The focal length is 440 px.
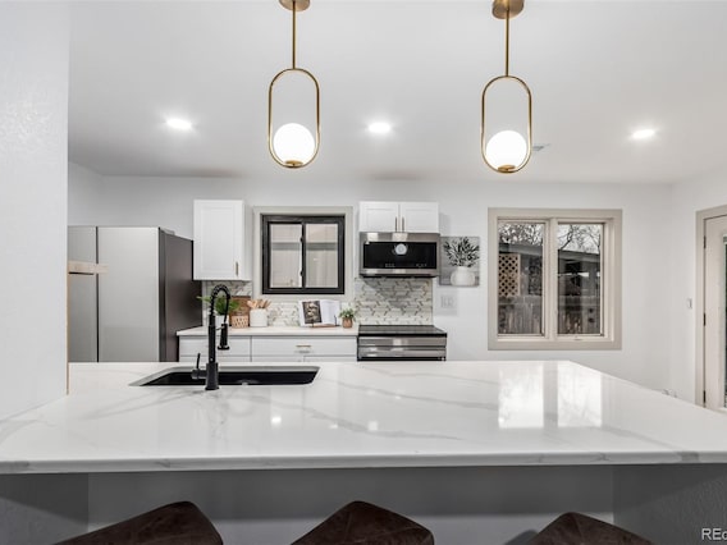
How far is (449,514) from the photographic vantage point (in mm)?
1467

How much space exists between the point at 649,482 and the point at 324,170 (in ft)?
11.0

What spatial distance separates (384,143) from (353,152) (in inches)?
12.8

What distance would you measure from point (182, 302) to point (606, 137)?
358cm

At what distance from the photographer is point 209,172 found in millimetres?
4157

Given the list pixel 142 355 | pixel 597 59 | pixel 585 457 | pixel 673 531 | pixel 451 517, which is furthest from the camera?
pixel 142 355

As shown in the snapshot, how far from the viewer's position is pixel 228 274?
415 centimetres

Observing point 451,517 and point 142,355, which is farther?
point 142,355

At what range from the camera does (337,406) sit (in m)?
1.38

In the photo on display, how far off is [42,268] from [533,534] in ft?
5.77

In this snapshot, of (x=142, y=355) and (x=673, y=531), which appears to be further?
(x=142, y=355)

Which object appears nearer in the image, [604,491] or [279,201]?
[604,491]

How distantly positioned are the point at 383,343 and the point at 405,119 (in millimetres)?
1818

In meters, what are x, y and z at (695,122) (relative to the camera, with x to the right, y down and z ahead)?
(2.09, -0.94, 2.74)

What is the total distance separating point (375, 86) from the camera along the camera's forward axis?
2304 millimetres

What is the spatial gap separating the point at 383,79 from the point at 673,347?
416 centimetres

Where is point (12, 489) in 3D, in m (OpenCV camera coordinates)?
(-0.92, 0.57, 1.19)

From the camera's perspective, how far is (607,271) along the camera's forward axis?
15.1 feet

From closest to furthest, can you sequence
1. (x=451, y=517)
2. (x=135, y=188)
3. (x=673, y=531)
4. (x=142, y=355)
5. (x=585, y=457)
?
1. (x=585, y=457)
2. (x=673, y=531)
3. (x=451, y=517)
4. (x=142, y=355)
5. (x=135, y=188)

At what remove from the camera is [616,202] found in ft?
14.7

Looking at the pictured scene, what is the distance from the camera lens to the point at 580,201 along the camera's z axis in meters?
4.49

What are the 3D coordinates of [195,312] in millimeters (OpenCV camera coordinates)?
(-1586, 381, 4243)

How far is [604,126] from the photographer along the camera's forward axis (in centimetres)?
283
